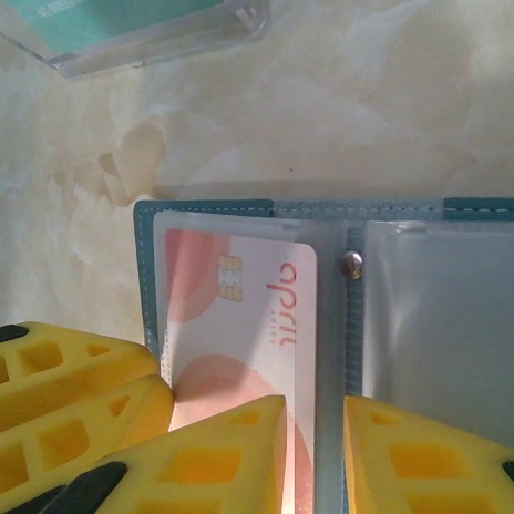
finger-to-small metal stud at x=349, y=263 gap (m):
0.03
